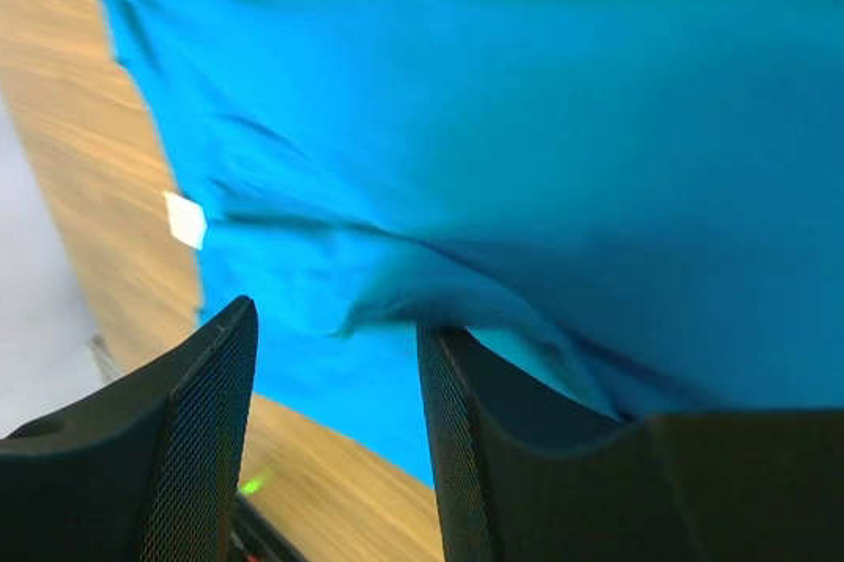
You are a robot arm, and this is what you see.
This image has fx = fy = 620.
For the teal cloth at pixel x=600, y=177, the stationary target, which direction must the white label be moved horizontally in the image? Right
What is the depth of the teal cloth at pixel x=600, y=177 relative to the white label, as seen from the camera: farther or closer? Closer
